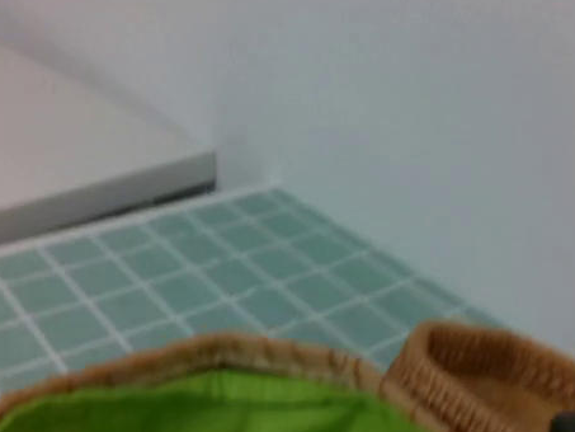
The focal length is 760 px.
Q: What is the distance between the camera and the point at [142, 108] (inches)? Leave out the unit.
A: 27.4
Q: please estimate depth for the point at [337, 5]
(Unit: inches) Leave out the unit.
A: 18.9
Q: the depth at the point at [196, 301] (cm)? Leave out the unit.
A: 45.2
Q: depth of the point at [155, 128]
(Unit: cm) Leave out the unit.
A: 65.8
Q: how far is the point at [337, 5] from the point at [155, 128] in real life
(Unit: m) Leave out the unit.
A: 0.234
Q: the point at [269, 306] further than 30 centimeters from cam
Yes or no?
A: Yes.
